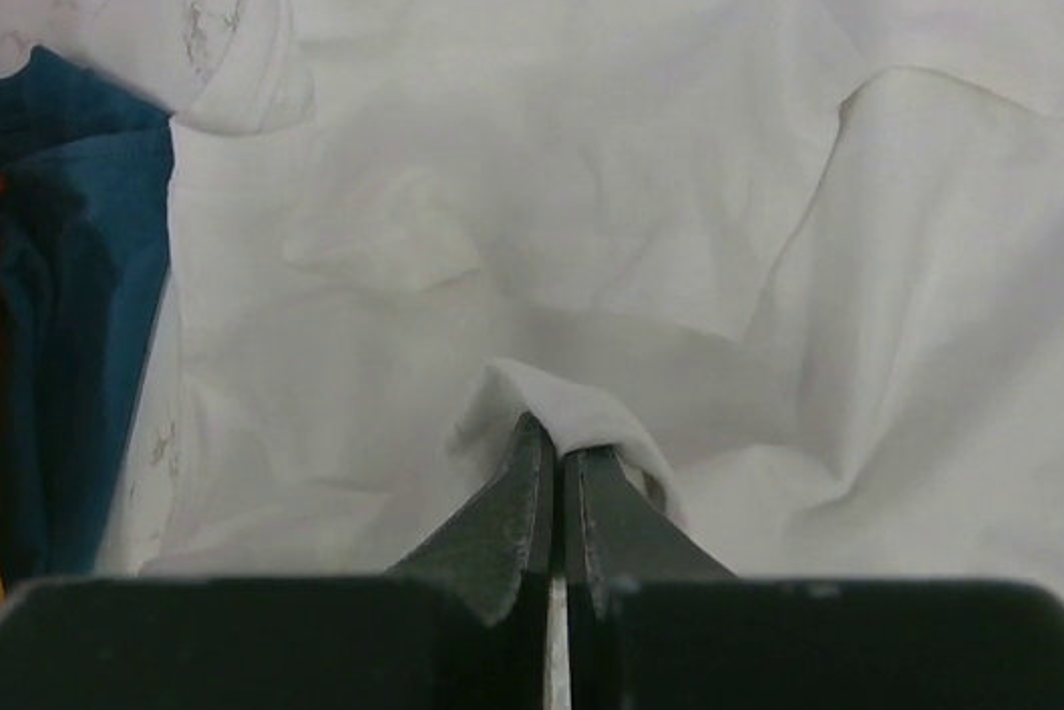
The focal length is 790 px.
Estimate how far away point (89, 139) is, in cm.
27.6
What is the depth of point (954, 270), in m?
0.19
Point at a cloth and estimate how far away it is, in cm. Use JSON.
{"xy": [79, 149], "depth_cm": 27.8}
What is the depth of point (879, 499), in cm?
19.3
